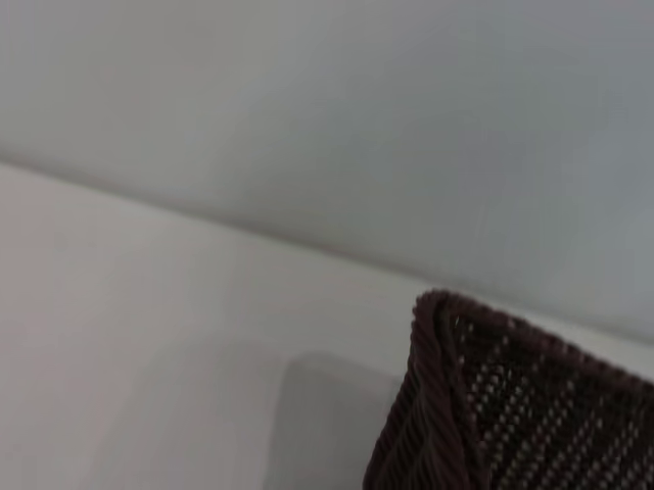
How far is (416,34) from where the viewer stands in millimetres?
397

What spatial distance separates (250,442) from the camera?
32.7cm

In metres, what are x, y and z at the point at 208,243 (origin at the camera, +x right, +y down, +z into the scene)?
(-0.079, -0.003, 0.440)

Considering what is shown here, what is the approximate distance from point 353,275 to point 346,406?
0.439 ft

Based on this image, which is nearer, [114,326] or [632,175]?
[114,326]

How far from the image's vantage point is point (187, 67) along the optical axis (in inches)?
15.56

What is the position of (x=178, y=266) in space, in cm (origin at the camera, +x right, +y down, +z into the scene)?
(-9.3, 1.3, 40.8)

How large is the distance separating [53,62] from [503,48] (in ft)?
0.932

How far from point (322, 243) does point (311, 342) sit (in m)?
0.123

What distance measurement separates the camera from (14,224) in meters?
0.380

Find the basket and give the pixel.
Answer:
(450,388)

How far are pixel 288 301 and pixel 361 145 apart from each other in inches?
4.90

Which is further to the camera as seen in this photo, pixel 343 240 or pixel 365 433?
pixel 343 240

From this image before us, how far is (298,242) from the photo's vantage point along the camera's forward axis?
505 mm

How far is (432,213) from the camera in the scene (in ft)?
1.650

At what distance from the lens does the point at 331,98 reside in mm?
421

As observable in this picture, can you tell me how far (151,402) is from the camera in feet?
1.051
